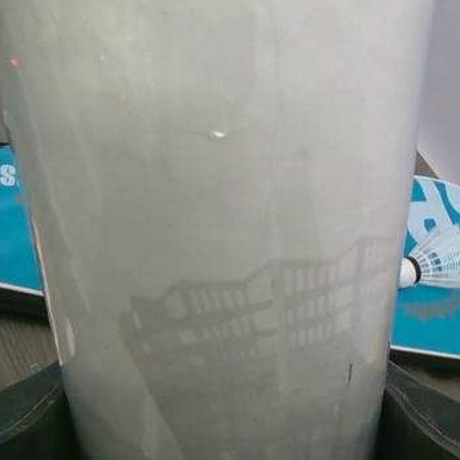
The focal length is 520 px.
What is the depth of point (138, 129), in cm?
6.1
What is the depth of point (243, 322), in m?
0.07
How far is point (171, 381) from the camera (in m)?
0.08
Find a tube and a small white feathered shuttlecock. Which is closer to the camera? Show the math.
Tube: at (210, 121), depth ≈ 6.0 cm
Small white feathered shuttlecock: at (443, 261), depth ≈ 46.6 cm
Compare the depths: 6.0 < 46.6
Answer: tube
